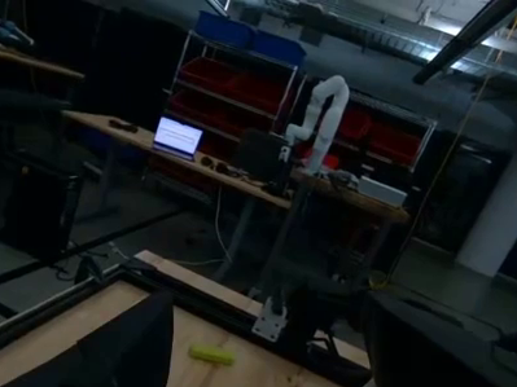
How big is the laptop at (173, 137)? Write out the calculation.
Actual size ≈ 29.6 cm
Edges: (157, 132), (197, 146)
Size in the image = sqrt((197 - 157)^2 + (146 - 132)^2) = 42 px
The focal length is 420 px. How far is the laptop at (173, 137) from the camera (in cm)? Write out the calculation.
Distance from the camera = focal length * actual size / size in the image = 420 * 29.6 / 42 = 296.0 cm
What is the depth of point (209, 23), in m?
3.733
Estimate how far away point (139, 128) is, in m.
3.216
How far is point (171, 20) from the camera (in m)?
4.291
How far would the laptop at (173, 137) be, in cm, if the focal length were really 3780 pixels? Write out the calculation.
Distance from the camera = focal length * actual size / size in the image = 3780 * 29.6 / 42 = 2664.0 cm
